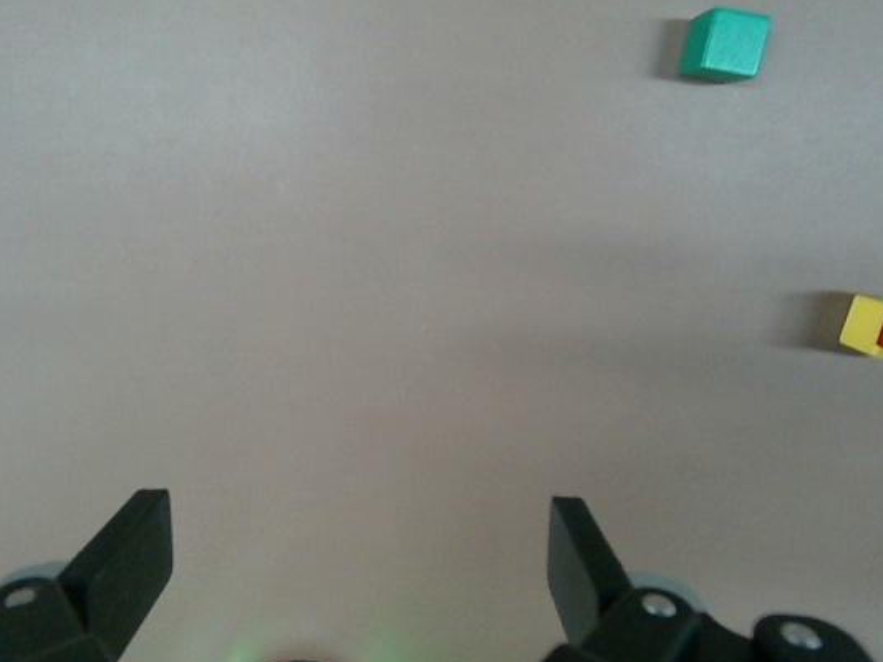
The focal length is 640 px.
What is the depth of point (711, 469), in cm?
65.5
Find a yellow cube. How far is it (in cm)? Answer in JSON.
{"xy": [860, 326], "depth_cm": 60.8}
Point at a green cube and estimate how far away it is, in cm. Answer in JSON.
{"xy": [726, 45], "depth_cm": 53.0}
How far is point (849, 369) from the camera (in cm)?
63.3
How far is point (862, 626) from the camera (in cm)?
68.4
